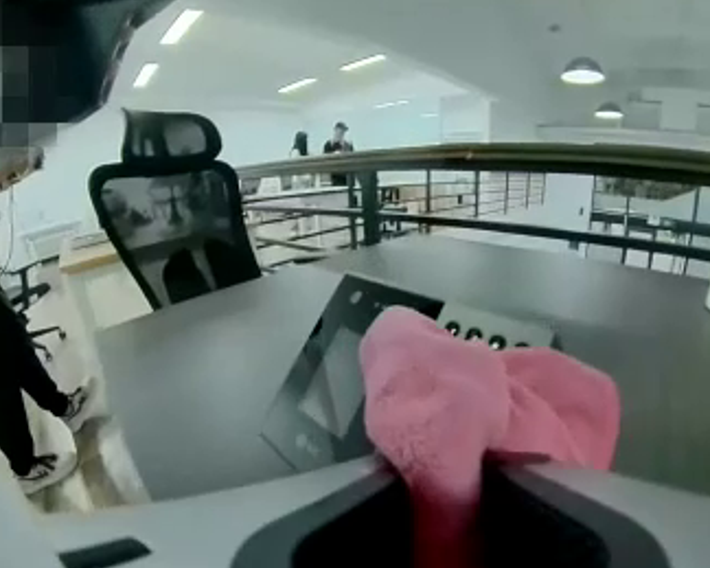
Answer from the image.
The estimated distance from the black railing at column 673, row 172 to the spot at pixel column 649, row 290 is 12.7 inches.
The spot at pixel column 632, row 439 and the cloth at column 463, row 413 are 8.0 inches apart.
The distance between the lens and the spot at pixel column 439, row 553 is 3.3 inches.
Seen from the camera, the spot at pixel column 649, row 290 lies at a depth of 16.6 inches.
